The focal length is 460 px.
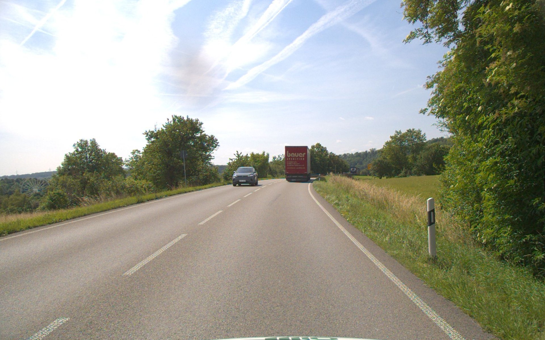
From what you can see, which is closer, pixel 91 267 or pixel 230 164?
pixel 91 267

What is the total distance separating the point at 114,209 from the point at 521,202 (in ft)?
45.4

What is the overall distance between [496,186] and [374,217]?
4397mm

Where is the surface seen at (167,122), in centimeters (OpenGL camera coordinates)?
(-1164, 456, -4864)

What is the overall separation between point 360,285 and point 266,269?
4.88 ft

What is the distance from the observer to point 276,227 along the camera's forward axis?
11.6 m

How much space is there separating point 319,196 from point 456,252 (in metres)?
17.0

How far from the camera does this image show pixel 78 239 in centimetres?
970

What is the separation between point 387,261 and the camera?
7.61 metres

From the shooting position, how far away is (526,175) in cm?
783

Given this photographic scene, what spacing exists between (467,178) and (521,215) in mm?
3845

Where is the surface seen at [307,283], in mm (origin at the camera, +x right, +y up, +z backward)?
(402, -1465, -6045)

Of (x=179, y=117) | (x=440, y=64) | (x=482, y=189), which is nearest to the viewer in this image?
(x=482, y=189)

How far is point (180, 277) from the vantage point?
20.5 ft

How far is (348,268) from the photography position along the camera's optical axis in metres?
7.01

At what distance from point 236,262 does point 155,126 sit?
135 feet

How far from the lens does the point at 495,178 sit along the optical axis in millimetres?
8270

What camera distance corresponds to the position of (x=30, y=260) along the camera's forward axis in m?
7.64

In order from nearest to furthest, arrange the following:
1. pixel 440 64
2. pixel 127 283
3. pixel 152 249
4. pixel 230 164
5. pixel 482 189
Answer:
1. pixel 127 283
2. pixel 152 249
3. pixel 482 189
4. pixel 440 64
5. pixel 230 164

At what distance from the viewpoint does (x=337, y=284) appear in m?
6.08

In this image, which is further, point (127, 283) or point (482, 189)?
point (482, 189)

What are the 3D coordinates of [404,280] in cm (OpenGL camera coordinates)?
(176, -149, -633)

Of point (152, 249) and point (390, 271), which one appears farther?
point (152, 249)
